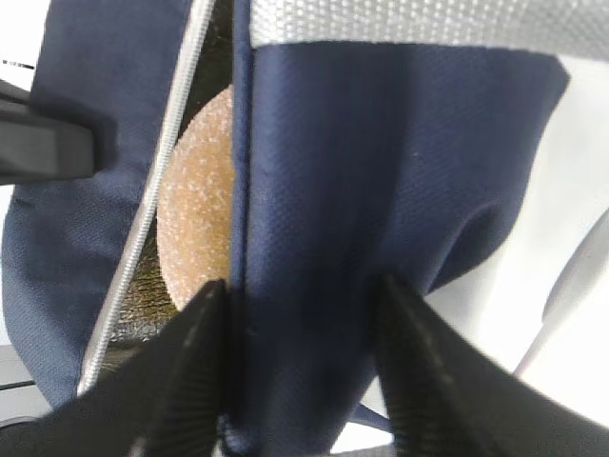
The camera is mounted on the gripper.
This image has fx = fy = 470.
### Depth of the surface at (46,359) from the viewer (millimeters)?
194 mm

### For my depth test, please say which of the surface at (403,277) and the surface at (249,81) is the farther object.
the surface at (403,277)

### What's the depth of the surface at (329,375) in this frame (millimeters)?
115 mm

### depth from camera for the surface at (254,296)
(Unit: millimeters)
99 mm

